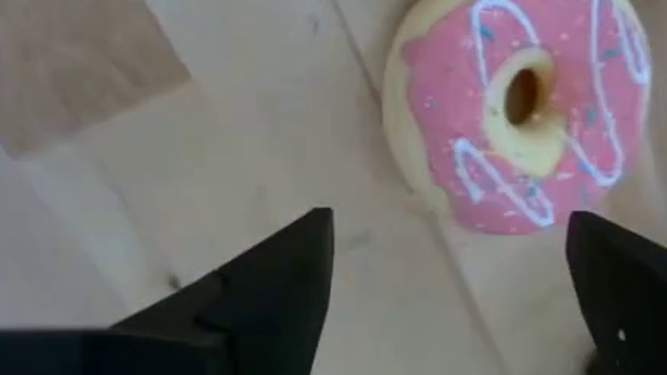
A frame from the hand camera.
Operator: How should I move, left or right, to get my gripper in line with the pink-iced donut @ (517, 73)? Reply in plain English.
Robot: The answer is right.
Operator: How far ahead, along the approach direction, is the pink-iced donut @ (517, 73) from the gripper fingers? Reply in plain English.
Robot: Around 4.8 centimetres to go.
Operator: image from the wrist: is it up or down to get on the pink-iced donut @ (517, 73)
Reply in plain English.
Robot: I'd say up.
